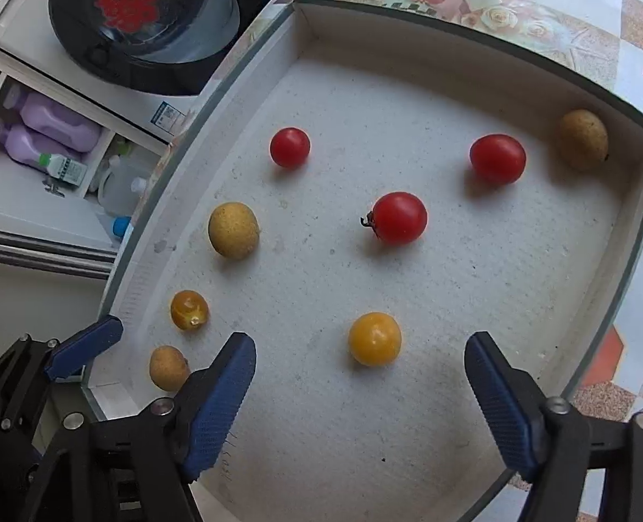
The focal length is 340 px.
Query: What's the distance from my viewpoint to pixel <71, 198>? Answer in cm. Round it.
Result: roughly 70 cm
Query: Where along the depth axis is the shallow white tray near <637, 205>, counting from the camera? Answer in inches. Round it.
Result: roughly 3 in
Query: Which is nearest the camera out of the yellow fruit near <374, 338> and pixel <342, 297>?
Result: the yellow fruit near <374, 338>
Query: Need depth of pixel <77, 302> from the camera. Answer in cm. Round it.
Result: roughly 48 cm
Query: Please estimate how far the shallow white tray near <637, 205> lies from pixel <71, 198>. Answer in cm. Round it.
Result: roughly 101 cm
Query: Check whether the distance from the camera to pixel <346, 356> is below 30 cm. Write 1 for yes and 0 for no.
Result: 1
